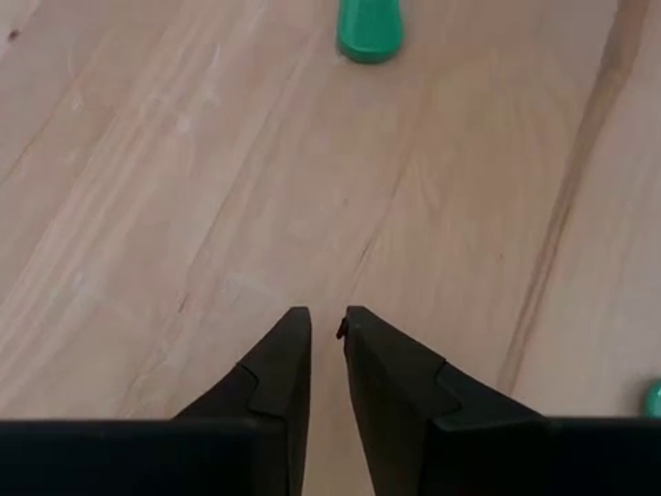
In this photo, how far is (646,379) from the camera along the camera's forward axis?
13.4cm

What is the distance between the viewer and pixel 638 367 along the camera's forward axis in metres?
0.135

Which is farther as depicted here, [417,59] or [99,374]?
[417,59]

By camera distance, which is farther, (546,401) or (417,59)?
(417,59)

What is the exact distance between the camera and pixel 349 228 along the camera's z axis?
5.47 inches

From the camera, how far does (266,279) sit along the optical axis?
0.436 feet

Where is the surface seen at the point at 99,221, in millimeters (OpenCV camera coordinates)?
(-72, -8, 133)

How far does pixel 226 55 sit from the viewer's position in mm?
152

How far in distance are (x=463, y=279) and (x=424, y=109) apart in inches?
2.27

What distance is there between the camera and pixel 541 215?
14.5 centimetres

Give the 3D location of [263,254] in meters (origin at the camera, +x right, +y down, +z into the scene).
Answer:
(-0.021, 0.002, 0.135)

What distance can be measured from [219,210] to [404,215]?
5.7 cm

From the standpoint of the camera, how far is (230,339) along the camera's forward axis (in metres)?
0.127

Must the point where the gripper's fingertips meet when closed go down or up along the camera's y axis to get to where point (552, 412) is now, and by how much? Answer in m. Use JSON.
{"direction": "down", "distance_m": 0.026}

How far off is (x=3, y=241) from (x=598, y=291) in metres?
0.182

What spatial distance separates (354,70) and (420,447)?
12.6 centimetres

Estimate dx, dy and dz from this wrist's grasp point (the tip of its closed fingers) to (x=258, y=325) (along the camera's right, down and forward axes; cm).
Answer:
(-2.1, 0.3, 1.9)

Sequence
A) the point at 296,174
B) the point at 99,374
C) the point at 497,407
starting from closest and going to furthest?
the point at 497,407
the point at 99,374
the point at 296,174

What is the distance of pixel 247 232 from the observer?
5.36 inches

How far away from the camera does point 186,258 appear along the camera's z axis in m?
0.132

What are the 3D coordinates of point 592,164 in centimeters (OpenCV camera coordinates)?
(8.4, -2.7, 15.1)

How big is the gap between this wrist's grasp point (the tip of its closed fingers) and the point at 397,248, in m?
0.040

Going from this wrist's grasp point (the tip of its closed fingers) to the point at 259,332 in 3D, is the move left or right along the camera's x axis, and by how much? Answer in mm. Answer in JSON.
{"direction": "left", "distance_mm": 21}

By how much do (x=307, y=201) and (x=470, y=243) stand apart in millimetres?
51

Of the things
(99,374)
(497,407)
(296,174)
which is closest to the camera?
(497,407)

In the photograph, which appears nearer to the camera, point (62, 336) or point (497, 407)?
point (497, 407)

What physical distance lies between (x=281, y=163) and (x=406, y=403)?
94mm
